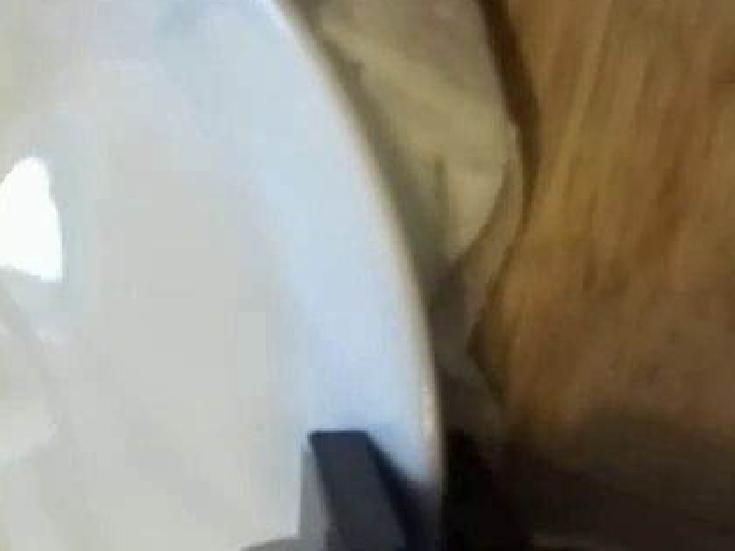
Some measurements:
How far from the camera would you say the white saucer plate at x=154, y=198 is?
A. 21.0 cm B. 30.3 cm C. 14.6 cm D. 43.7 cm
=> A
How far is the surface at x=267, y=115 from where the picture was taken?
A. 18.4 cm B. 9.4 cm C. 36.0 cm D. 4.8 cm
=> A
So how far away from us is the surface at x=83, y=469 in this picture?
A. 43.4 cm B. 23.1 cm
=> B
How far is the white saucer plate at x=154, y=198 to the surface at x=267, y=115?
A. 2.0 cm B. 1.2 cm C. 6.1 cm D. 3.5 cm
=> D
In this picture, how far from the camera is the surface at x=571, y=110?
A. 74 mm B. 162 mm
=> B
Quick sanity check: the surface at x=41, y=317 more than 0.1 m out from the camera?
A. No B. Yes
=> B
